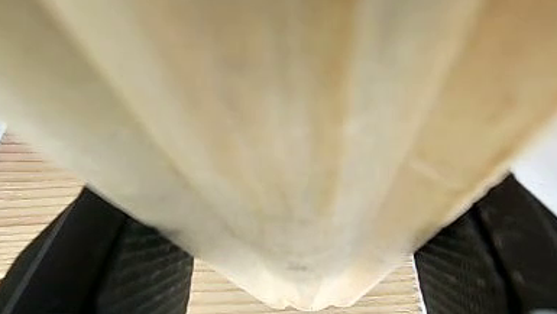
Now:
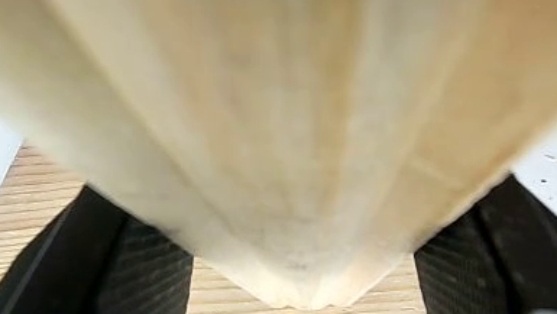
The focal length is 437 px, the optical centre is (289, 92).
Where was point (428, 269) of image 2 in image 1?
on the gripper
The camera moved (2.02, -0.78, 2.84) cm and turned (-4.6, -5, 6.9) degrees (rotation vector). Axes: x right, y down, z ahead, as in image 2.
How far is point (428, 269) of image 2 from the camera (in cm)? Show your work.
In image 1: it moves with the camera, so can't triangulate
Depth ≈ 7.7 cm
